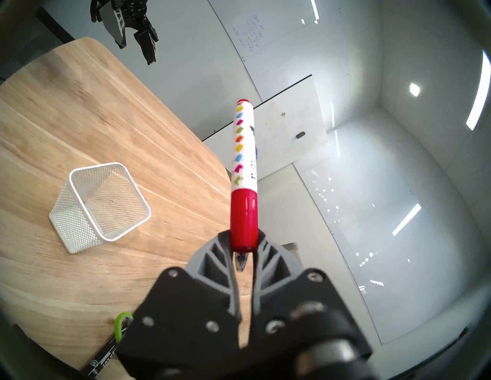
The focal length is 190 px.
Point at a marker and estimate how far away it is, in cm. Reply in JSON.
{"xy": [244, 232], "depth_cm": 10.2}
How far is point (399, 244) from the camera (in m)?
1.88
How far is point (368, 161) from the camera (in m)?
2.48
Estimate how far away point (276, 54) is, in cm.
190.0
